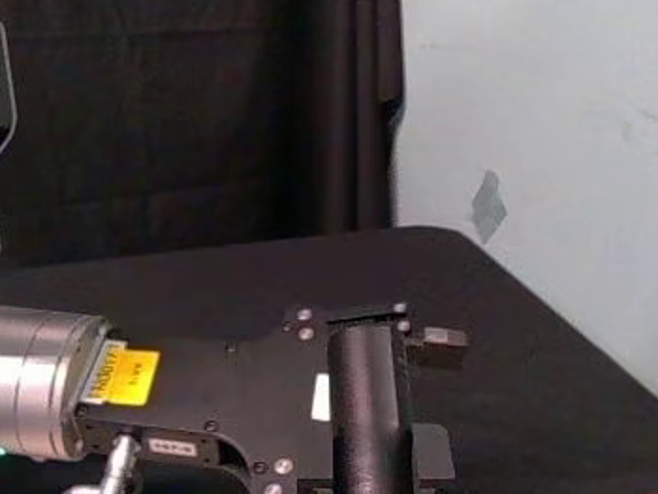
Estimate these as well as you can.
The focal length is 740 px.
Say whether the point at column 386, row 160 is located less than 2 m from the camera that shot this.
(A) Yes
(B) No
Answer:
(A) Yes
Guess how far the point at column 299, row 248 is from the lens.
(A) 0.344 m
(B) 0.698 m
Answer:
(B) 0.698 m
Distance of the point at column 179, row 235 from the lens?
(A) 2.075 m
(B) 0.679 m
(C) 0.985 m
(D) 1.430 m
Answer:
(C) 0.985 m
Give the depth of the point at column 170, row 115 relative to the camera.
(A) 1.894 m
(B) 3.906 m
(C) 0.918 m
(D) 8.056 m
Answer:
(C) 0.918 m
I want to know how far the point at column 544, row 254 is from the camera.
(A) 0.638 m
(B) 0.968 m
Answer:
(A) 0.638 m
